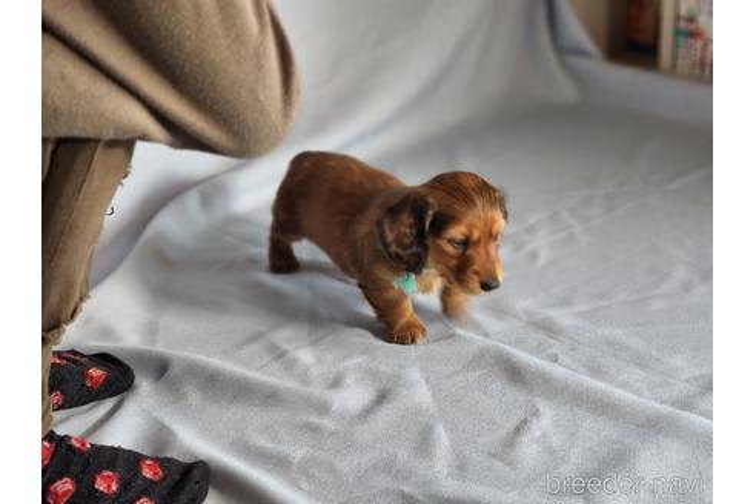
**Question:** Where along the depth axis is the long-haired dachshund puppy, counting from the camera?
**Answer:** about 132 cm

